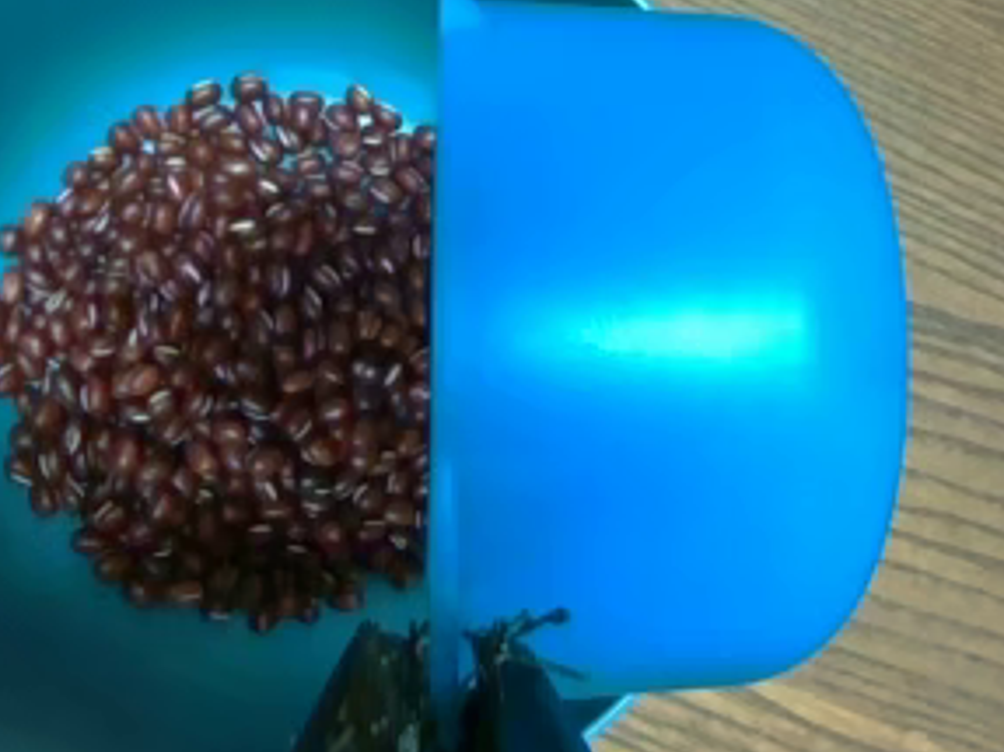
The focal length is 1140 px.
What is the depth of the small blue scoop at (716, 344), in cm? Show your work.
Real size ≈ 4.4 cm
Endpoints: (436, 339), (908, 348)
Size in pixels = √((908 − 436)² + (348 − 339)²) = 472 px
Distance from the camera = focal length × real size / size in pixels = 1140 × 4.4 / 472 = 10.6 cm
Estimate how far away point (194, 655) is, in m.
0.22
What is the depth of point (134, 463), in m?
0.23
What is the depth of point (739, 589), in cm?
10.3
